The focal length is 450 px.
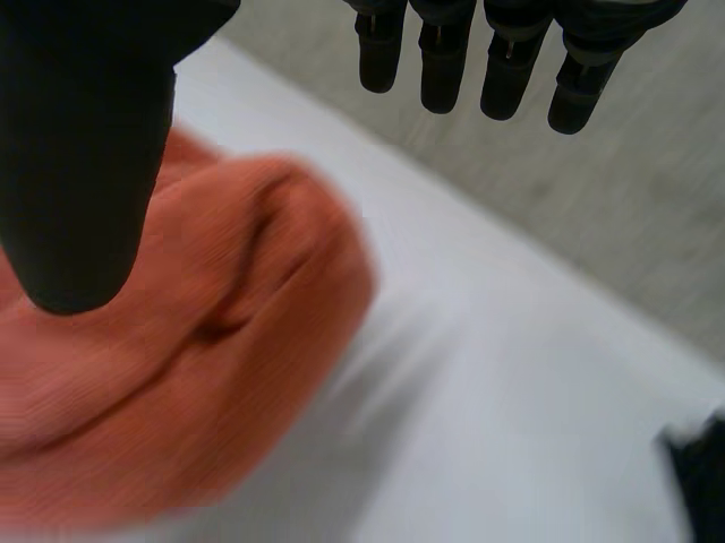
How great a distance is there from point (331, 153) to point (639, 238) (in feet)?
1.426

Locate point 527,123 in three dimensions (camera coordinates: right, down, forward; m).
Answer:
(0.234, -0.200, 0.617)

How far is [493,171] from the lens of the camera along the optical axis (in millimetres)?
662

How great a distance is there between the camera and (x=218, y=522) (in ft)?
0.782

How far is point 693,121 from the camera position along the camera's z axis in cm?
52.7

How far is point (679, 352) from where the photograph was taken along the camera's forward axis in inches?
22.60

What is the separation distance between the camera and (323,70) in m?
0.744

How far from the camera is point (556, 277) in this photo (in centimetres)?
59.4

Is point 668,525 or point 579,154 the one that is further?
point 579,154

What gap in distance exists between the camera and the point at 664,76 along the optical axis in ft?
1.727

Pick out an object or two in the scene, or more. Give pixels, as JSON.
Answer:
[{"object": "towel", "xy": [171, 375]}]

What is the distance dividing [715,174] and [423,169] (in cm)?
37.4

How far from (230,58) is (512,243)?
55.2 centimetres

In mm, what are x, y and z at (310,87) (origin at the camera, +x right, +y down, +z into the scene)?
(-82, -311, 767)

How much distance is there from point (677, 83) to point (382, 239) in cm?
39.9

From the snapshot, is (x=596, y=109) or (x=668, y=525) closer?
(x=668, y=525)

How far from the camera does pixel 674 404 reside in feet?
1.544
